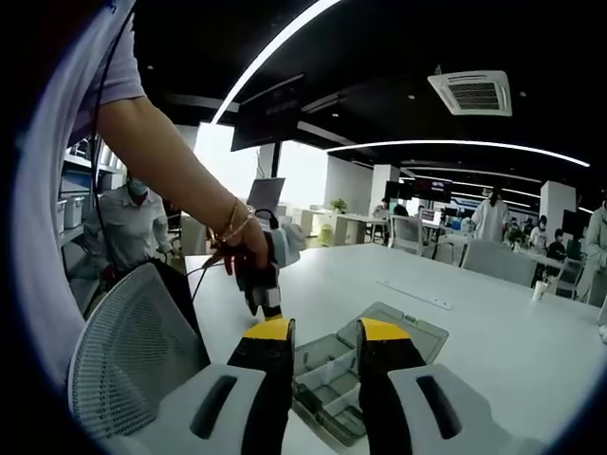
### how far between point (480, 233) and point (249, 72)
Answer in feet. No need to be exact. Tell me briefly.
That's roughly 11 ft.

### From the camera, how far is point (249, 72)? Answer in feet. No need to be exact. Tell me briefly.
Roughly 6 ft from the viewpoint.

### How much distance separates the camera from point (459, 92)? Answer in feet. No need to be exact. Tell me briefly.
I'd say 5 ft.

### How far back from the lens is point (327, 354)? Answer in feet. No need to be exact. Tell me briefly.
It's about 1 ft away.

### Do you think point (245, 187) or point (243, 316) is closer to the camera? Tell me briefly.
Pretty sure it's point (243, 316).

### How far is point (480, 233) from where the picture was taken? Answer in feet. No need to be exact. Tell me briefly.
Roughly 6 ft from the viewpoint.

